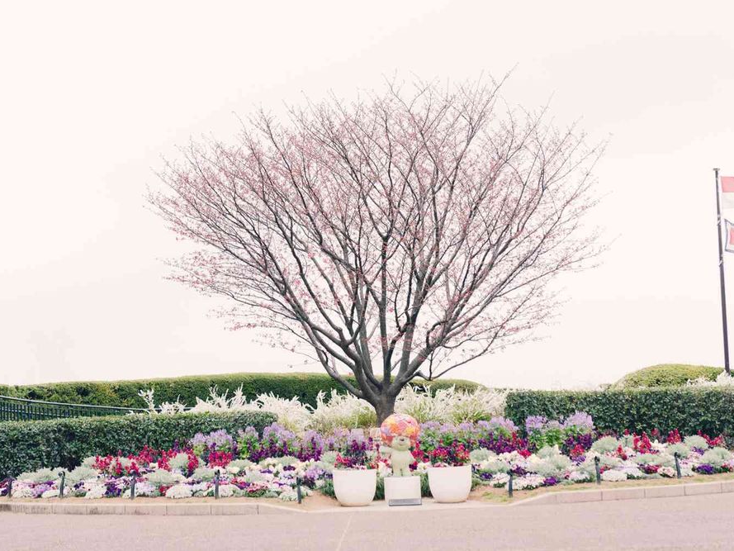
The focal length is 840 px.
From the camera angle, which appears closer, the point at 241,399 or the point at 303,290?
the point at 303,290

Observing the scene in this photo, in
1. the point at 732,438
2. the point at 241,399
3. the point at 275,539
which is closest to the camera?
the point at 275,539

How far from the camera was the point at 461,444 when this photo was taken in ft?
46.2

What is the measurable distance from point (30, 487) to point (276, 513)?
4.69 m

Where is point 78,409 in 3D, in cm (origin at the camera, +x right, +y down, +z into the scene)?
(-662, 307, 1922)

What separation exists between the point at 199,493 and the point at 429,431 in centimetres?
436

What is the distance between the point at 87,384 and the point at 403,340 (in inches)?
332

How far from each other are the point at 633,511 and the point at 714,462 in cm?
375

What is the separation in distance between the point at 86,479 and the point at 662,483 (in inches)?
348

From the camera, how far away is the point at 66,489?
516 inches

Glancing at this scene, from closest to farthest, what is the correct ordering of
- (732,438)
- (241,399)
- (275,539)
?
1. (275,539)
2. (732,438)
3. (241,399)

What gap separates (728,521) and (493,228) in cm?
850

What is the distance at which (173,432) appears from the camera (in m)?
15.1

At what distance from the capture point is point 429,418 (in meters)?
17.2

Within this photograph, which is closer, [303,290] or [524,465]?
[524,465]

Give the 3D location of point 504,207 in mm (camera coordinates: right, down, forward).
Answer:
(2772, -1362, 16994)

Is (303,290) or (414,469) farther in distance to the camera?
(303,290)

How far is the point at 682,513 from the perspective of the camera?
997 centimetres

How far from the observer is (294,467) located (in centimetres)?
1339

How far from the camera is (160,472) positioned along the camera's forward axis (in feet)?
41.8

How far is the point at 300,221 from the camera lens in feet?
55.3

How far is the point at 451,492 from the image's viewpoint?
11822 mm

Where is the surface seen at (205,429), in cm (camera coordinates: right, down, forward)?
(-288, 274, 1500)
